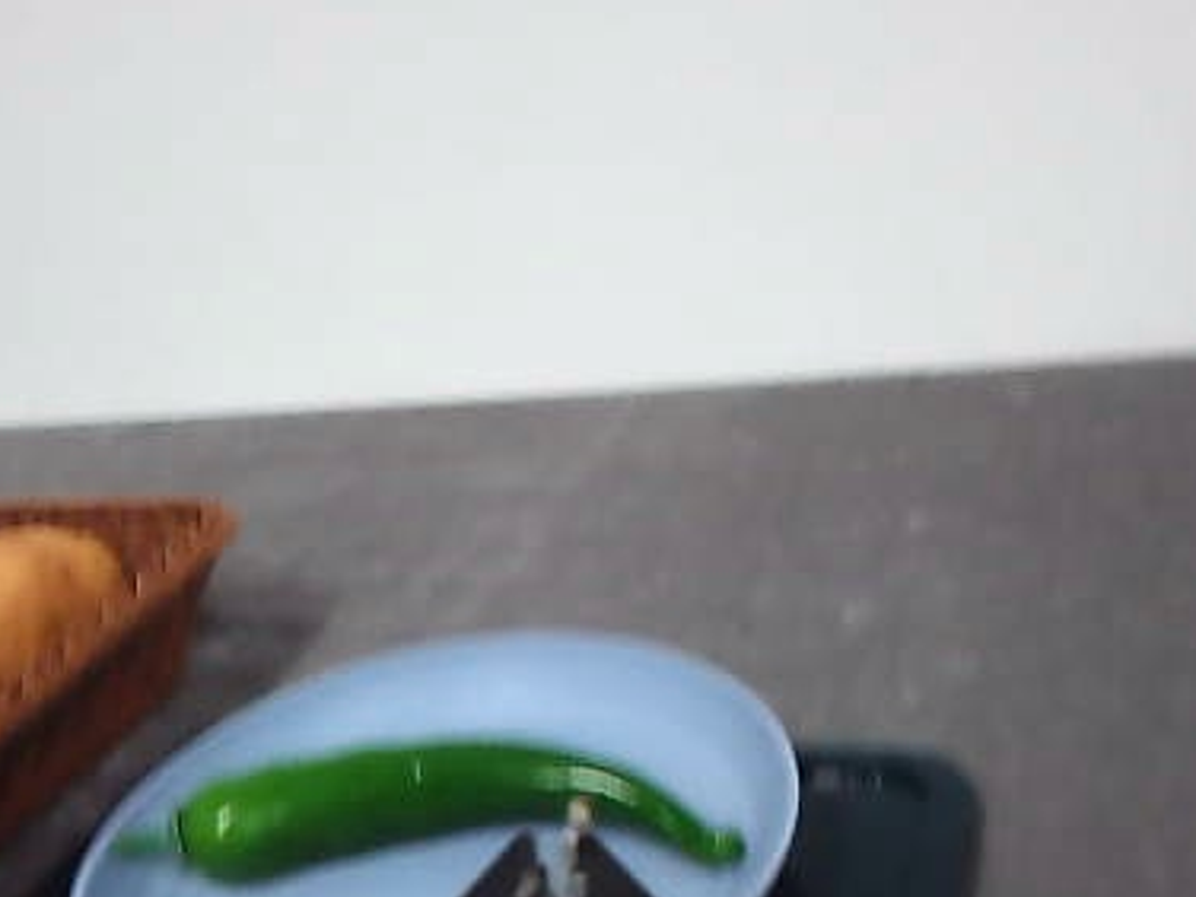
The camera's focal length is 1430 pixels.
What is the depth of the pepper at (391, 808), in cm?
41.0
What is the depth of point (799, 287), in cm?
73.6
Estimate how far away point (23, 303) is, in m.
0.870
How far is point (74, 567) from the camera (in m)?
0.526
